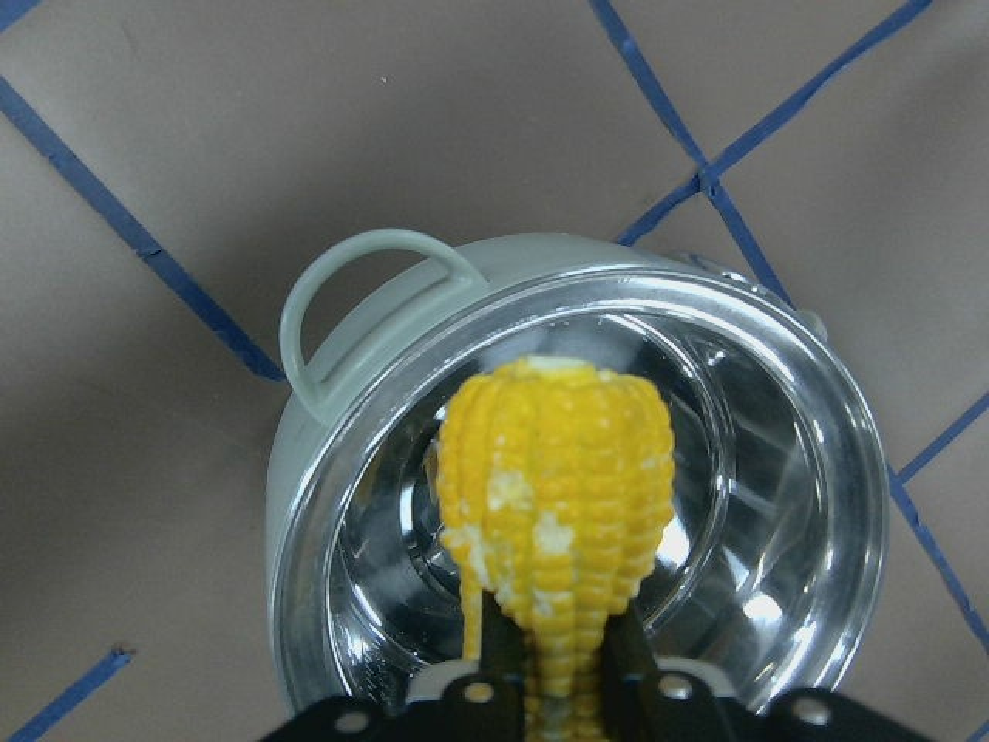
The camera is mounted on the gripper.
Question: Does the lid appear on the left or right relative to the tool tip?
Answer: The lateral correction needed for the lid is to the right.

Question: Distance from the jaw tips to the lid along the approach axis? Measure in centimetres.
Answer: Only counting the approach direction, the lid is forward of the fingertip plane by 16.5 cm.

